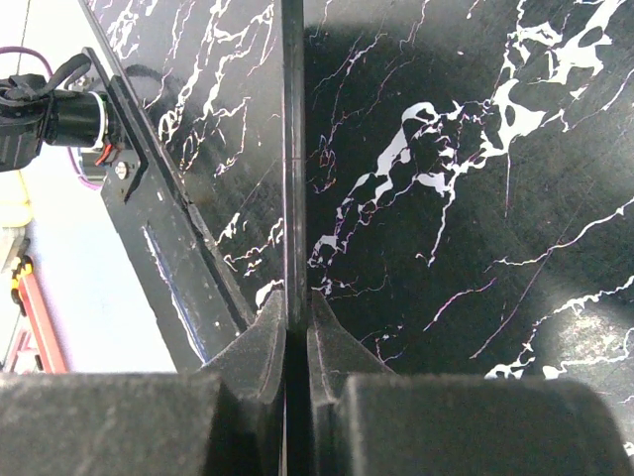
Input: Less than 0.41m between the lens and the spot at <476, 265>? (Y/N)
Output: Y
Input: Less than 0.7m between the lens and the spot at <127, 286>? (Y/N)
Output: Y
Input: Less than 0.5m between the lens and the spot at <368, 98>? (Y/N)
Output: Y
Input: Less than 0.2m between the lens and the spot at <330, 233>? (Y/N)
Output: N
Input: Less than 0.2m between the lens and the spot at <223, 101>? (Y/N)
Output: N
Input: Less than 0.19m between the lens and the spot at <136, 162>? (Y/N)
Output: N
